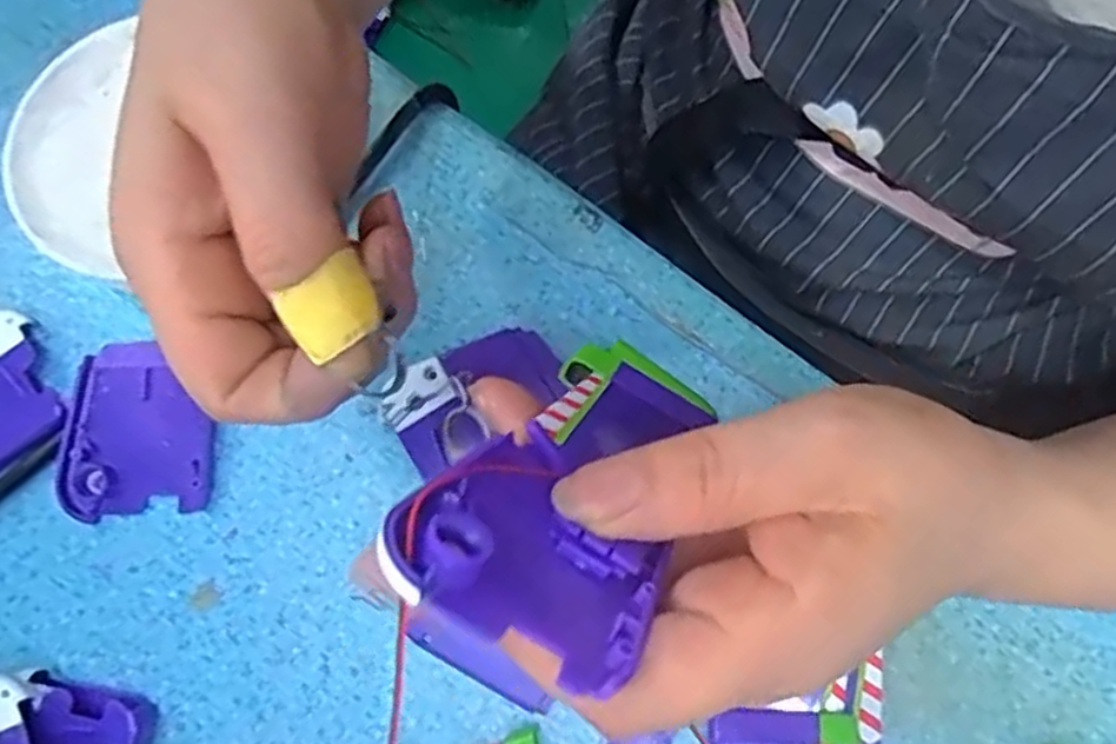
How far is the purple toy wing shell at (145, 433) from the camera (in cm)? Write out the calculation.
Edge pixels: (135, 342), (135, 515)
Real span ≈ 6.1 cm
Apparent span = 515 - 342 = 173 px
Focal length ≈ 860 px
Depth = focal length * real span / apparent span = 860 * 6.1 / 173 = 30.3 cm
